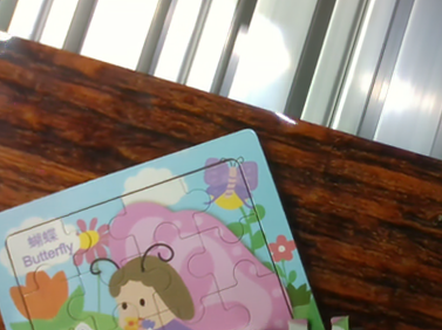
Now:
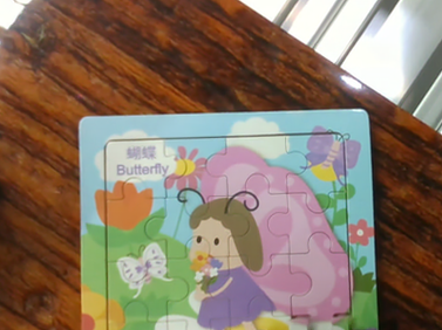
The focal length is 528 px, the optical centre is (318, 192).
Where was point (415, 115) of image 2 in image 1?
[303, 118]
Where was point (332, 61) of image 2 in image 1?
[206, 90]
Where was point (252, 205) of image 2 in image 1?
[167, 255]
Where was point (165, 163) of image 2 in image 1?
[69, 241]
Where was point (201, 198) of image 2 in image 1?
[114, 264]
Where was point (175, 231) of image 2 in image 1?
[98, 304]
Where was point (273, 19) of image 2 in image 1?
[136, 67]
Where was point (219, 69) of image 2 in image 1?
[96, 132]
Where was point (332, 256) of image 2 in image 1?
[261, 280]
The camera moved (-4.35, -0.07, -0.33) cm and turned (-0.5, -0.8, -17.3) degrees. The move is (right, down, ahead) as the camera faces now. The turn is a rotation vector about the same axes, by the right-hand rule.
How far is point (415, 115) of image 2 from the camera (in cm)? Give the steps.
In image 1: (303, 118)
Lens distortion: small
Corrected for the turn = (303, 118) rotated by (0.5, 0.8, 17.3) degrees = (334, 113)
Parallax in x = 334 - 415 = -81 px
Pixels from centre = 334 - 318 = 16 px
Depth = (focal length * move right - pixels from centre * move ahead) / parallax = (528 * (-4.35) - 16 * (-0.33)) / (-81) = (-2296.8 - (-5.28)) / (-81) = -2291.52 / (-81) = 28.3 cm
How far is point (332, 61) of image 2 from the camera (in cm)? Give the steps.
In image 1: (206, 90)
Lens distortion: small
Corrected for the turn = (206, 90) rotated by (0.5, 0.8, 17.3) degrees = (249, 58)
Parallax in x = 249 - 332 = -83 px
Pixels from centre = 249 - 318 = -69 px
Depth = (focal length * move right - pixels from centre * move ahead) / parallax = (528 * (-4.35) - (-69) * (-0.33)) / (-83) = (-2296.8 - 22.77) / (-83) = -2319.57 / (-83) = 27.9 cm
